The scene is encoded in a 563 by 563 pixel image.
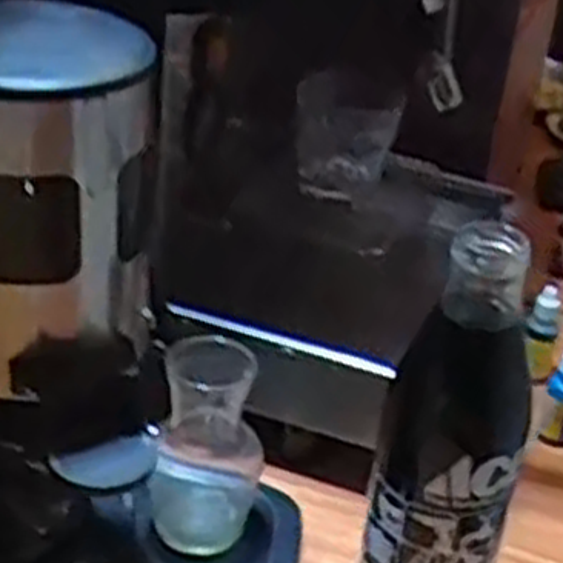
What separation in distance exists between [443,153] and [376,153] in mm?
226

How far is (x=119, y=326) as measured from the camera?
1.977 ft

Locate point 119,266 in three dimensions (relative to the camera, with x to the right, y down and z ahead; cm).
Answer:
(-8.1, -0.7, 58.2)

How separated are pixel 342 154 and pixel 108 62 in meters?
0.337

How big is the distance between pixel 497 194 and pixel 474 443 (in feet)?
1.359

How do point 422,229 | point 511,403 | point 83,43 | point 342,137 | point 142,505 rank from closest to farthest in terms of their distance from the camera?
point 83,43 < point 511,403 < point 142,505 < point 342,137 < point 422,229

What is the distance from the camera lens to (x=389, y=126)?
2.768ft

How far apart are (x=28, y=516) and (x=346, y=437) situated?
0.710 ft

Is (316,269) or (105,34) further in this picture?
(316,269)

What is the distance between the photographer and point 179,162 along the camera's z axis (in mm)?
782

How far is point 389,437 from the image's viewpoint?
635 mm

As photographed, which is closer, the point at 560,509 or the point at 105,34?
the point at 105,34

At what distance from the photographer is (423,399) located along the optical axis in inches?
24.52

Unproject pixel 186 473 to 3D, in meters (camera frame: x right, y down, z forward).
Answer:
(-0.062, 0.126, 0.749)

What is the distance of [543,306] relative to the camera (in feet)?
3.012

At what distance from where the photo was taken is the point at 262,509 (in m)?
0.770

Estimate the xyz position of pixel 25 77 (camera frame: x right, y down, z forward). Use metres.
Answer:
(-0.112, -0.089, 0.522)

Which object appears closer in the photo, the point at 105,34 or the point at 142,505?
the point at 105,34

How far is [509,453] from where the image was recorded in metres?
0.627

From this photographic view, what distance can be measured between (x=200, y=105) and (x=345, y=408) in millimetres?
224

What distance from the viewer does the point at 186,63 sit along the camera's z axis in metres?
0.747

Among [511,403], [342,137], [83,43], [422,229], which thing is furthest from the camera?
[422,229]

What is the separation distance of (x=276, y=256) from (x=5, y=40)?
0.351 m
